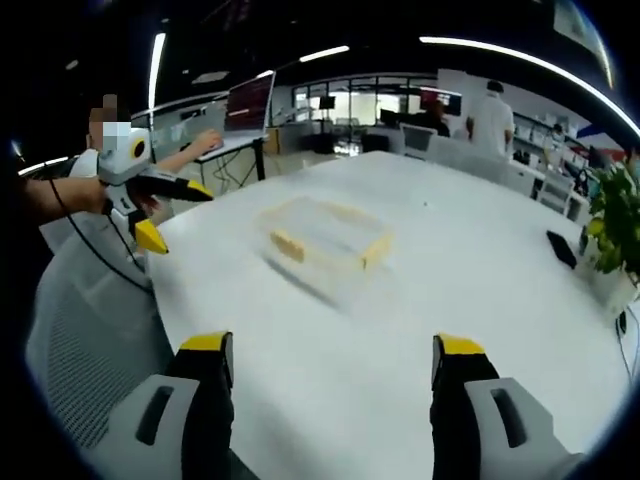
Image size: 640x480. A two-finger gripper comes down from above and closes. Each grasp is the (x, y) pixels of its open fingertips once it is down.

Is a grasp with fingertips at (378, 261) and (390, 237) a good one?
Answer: No

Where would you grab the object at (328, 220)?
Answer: [[261, 257], [298, 241]]

